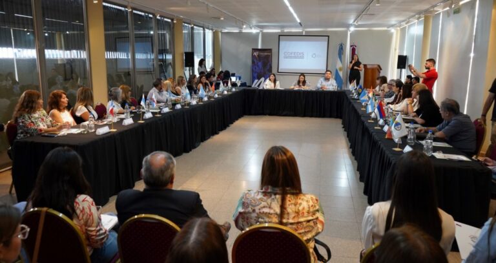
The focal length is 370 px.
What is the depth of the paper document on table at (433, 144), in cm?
355.7
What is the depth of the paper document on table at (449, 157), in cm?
303.9
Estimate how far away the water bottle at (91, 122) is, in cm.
389.8
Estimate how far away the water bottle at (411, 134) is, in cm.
346.7
